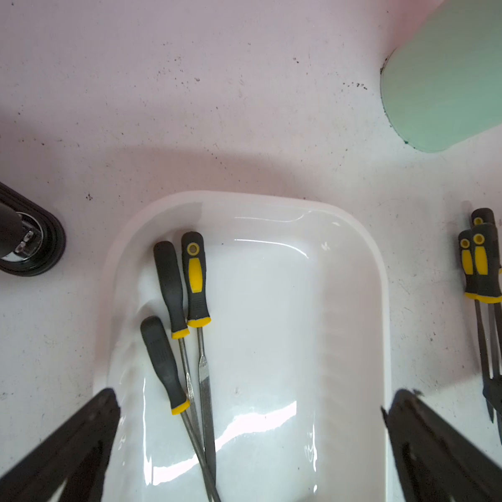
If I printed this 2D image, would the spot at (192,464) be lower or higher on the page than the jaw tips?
lower
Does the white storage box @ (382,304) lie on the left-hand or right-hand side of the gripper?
right
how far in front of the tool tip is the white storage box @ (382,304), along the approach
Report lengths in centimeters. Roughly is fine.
8 cm
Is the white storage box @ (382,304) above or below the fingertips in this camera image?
above
